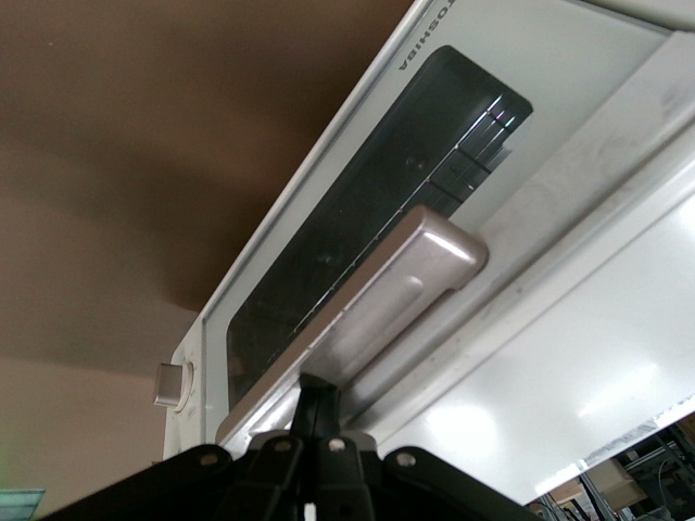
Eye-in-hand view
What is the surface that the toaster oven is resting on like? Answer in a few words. a glossy white surface
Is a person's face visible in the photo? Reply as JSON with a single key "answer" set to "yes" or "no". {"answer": "no"}
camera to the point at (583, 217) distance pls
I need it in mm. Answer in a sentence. Along the camera's viewing axis, the point at (583, 217) is 111 millimetres out.
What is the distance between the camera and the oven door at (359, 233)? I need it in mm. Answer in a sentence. From where the picture was taken, the oven door at (359, 233) is about 237 millimetres away.
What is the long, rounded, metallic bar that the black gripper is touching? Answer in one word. Handle
